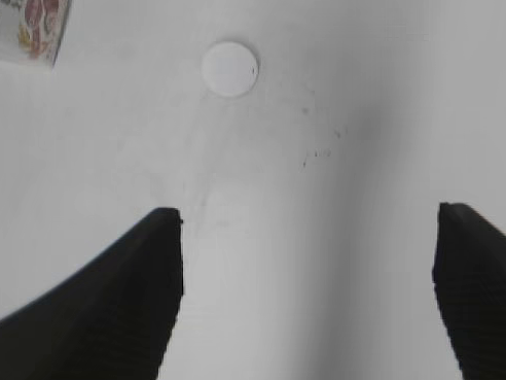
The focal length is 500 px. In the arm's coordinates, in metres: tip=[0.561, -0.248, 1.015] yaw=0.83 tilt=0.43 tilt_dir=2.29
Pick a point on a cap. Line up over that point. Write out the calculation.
Cap: at (230, 69)
Spot straight below the gripper: (288, 175)
Error right in the picture ≈ -0.041 m
Error up in the picture ≈ 0.075 m
Picture right, in the arm's axes = (cos(yaw), sin(yaw)) = (cos(0.83), sin(0.83)) = (0.675, 0.738)
Picture up, in the arm's axes = (-sin(yaw), cos(yaw)) = (-0.738, 0.675)
Move = error right · picture right + error up · picture up = -0.041 · (0.675, 0.738) + 0.075 · (-0.738, 0.675) = (-0.083, 0.020) m
Goal = tip + move = (0.561, -0.248) + (-0.083, 0.020) = (0.478, -0.228) m
Length of the move = √((-0.083)² + 0.020²) = 0.085 m
Already lined up (within 0.02 m)? 0.085 ≥ 0.02, so no
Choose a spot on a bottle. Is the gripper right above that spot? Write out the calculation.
Bottle: at (22, 12)
Spot straight below the gripper: (288, 175)
Error right in the picture ≈ -0.147 m
Error up in the picture ≈ 0.096 m
Picture right, in the arm's axes = (cos(yaw), sin(yaw)) = (cos(0.83), sin(0.83)) = (0.675, 0.738)
Picture up, in the arm's axes = (-sin(yaw), cos(yaw)) = (-0.738, 0.675)
Move = error right · picture right + error up · picture up = -0.147 · (0.675, 0.738) + 0.096 · (-0.738, 0.675) = (-0.170, -0.044) m
Goal = tip + move = (0.561, -0.248) + (-0.170, -0.044) = (0.391, -0.292) m
Length of the move = √((-0.170)² + (-0.044)²) = 0.176 m
Lined up (within 0.02 m)? 0.176 ≥ 0.02, so no
